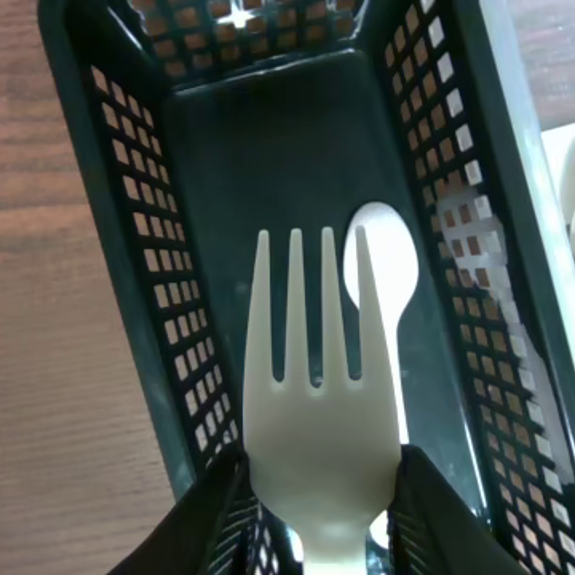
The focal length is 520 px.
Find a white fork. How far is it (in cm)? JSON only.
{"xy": [320, 430], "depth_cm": 9.0}
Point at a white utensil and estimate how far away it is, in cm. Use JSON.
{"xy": [392, 245], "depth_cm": 23.6}
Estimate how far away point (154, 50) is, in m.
0.195
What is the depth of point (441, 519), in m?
0.064
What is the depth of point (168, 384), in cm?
15.5
